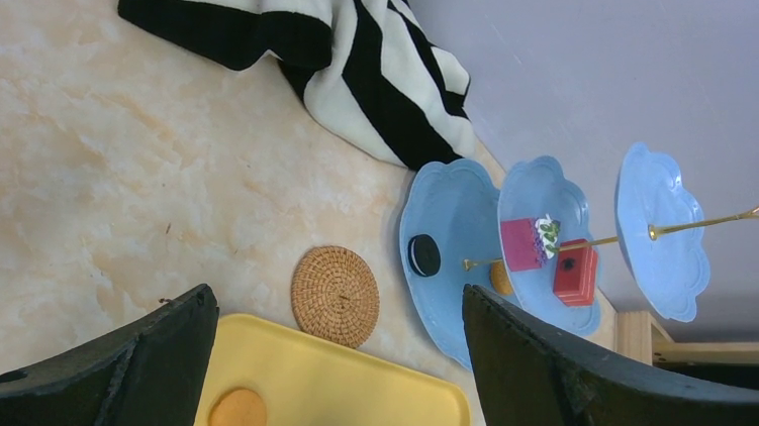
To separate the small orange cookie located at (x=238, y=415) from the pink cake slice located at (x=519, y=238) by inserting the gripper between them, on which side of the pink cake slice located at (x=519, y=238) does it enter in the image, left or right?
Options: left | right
left
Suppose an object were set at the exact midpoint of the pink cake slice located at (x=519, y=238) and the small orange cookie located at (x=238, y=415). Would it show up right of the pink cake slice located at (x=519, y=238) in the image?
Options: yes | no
no
